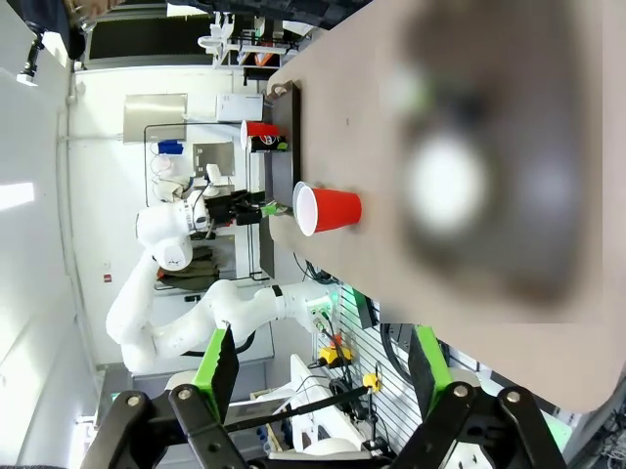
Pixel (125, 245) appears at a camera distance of 413.6 centimetres.
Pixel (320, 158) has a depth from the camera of 85.8 centimetres.
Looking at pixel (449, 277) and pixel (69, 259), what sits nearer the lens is pixel (449, 277).
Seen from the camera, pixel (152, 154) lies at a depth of 405.0 centimetres.
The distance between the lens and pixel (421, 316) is 55.5 centimetres.
